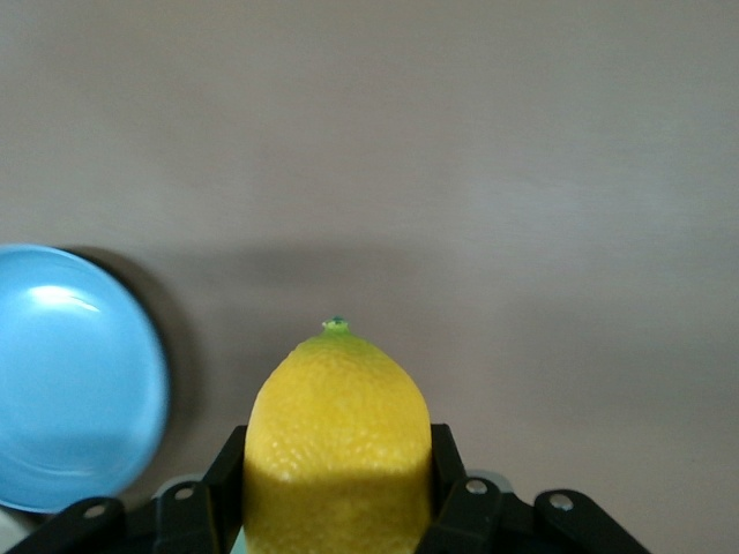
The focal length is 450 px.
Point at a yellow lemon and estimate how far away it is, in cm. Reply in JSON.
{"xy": [337, 449], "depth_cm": 11.9}
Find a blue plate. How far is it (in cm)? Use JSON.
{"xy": [83, 362], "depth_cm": 32.3}
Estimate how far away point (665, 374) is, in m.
0.300
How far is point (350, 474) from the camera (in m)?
0.117
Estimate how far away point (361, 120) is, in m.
0.302
